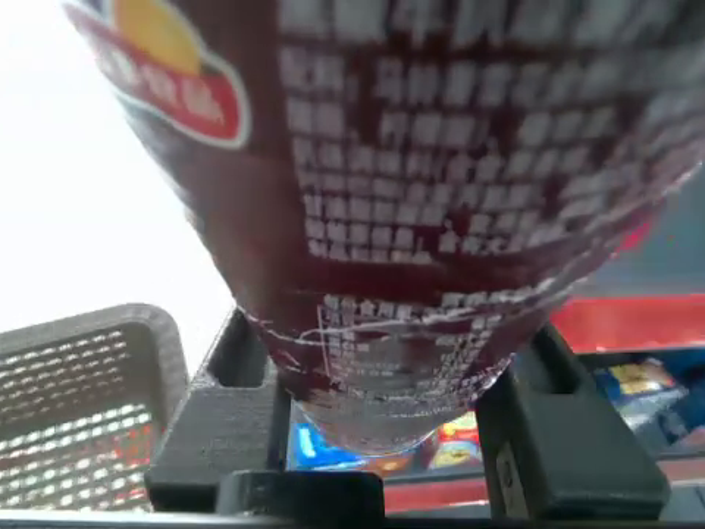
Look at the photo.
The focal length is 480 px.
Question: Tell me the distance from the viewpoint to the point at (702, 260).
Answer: Approximately 14.1 in.

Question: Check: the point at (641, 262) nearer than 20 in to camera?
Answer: Yep.

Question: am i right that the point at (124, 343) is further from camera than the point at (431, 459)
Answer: Nope.

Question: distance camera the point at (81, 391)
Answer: Approximately 14.1 in.

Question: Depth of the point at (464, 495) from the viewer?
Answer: Approximately 25.7 in.

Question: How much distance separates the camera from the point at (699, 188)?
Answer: Approximately 16.4 in.

